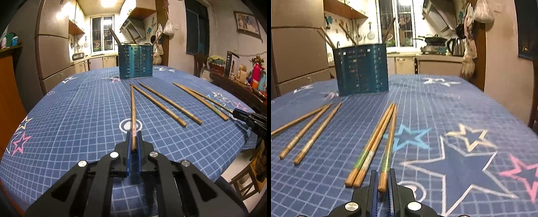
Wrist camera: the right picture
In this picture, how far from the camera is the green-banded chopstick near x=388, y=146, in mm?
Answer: around 192 millimetres
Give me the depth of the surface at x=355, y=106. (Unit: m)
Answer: around 0.36 metres
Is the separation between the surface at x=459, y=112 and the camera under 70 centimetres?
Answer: yes
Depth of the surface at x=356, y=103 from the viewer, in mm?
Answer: around 376 millimetres
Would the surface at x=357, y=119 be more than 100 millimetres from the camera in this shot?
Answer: yes
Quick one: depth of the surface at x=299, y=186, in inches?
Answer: around 5 inches
